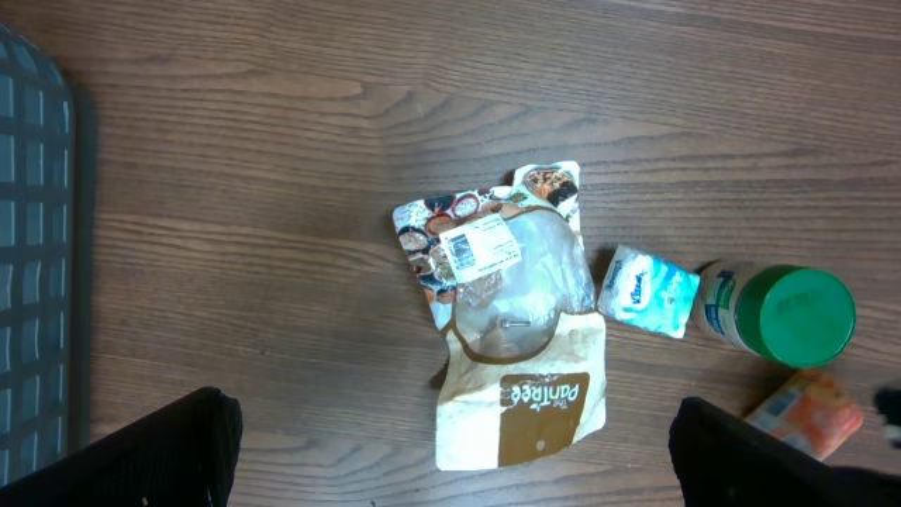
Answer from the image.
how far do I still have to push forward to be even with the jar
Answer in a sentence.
The gripper's remaining advance to be level with the jar is 0.177 m.
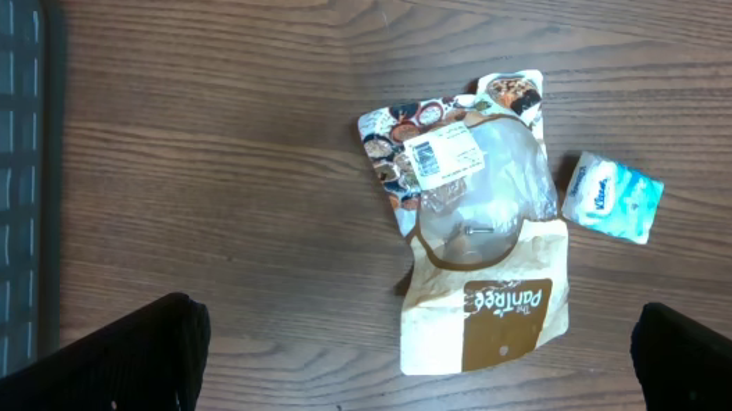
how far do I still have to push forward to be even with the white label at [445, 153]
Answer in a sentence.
The gripper's remaining advance to be level with the white label at [445, 153] is 0.216 m.
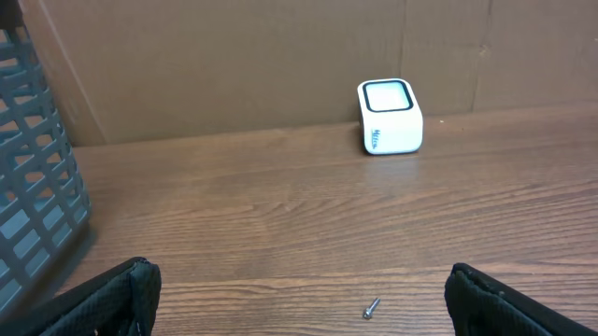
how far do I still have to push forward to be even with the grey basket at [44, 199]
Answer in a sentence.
The gripper's remaining advance to be level with the grey basket is 0.180 m.
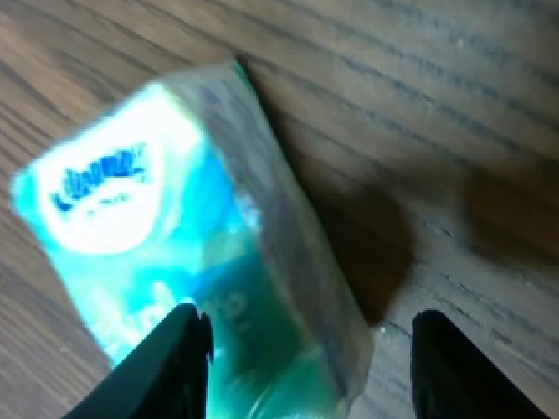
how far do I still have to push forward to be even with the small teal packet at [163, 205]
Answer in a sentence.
The gripper's remaining advance to be level with the small teal packet is 0.012 m.
